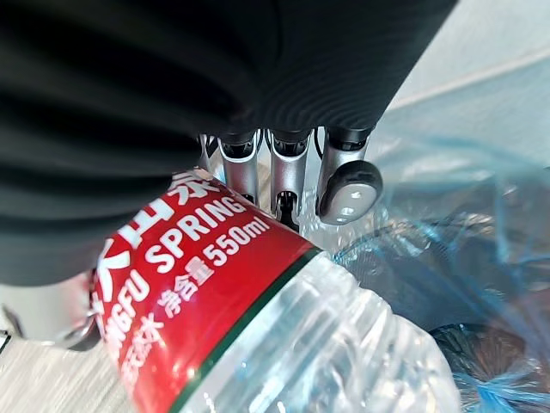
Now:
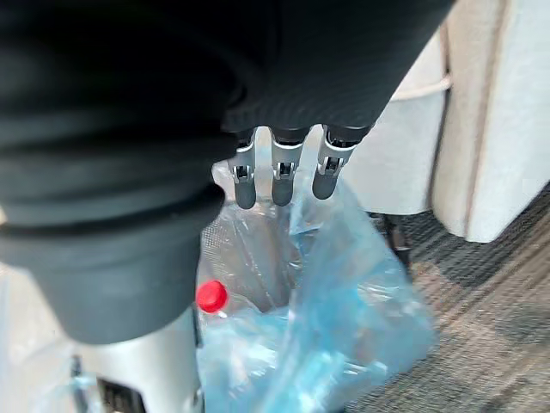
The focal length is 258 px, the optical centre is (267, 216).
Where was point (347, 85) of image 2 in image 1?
on the gripper
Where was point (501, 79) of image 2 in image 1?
out of view
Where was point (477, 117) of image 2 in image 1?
out of view
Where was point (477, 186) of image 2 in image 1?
out of view
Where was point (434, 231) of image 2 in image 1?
out of view
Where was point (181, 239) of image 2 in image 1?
on the gripper
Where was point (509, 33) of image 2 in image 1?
out of view
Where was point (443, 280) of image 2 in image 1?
out of view
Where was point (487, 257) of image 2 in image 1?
out of view
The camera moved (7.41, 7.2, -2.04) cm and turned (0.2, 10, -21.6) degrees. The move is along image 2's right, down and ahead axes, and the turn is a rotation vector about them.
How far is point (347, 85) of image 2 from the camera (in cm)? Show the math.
Match in image 1: it moves with the camera, so can't triangulate
Depth by eye: about 6.2 cm
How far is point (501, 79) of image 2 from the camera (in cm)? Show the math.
Match in image 1: out of view, so can't triangulate
Depth by eye: about 18.9 cm
